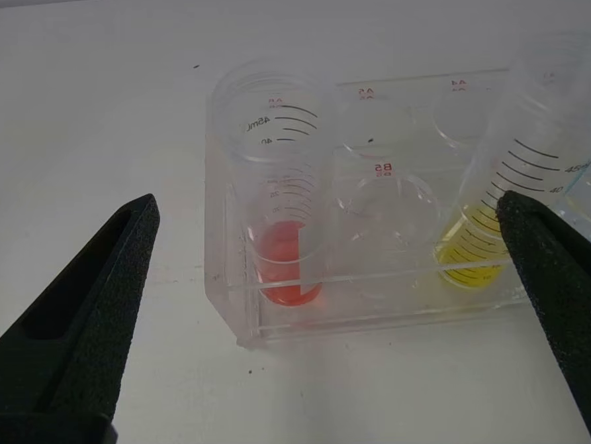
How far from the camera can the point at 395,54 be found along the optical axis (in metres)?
0.281

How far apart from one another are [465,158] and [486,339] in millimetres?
101

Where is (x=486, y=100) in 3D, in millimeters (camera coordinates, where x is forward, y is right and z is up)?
(260, 117, 74)

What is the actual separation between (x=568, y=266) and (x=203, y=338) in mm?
160

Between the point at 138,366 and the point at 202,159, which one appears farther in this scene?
the point at 202,159

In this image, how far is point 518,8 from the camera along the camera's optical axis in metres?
0.297

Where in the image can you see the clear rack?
(247, 318)

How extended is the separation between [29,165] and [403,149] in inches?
8.61

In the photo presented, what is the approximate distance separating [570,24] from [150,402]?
1.135 ft

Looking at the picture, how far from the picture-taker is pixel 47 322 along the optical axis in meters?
0.076

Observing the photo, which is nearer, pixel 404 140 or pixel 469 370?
pixel 469 370

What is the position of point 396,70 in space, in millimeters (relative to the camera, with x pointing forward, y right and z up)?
(275, 65, 98)

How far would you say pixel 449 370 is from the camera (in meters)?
0.193

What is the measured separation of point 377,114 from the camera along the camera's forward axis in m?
0.258

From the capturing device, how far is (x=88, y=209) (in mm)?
235

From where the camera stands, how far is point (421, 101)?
0.859 feet

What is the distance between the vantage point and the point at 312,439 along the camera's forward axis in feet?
0.597

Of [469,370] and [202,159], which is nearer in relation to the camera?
[469,370]
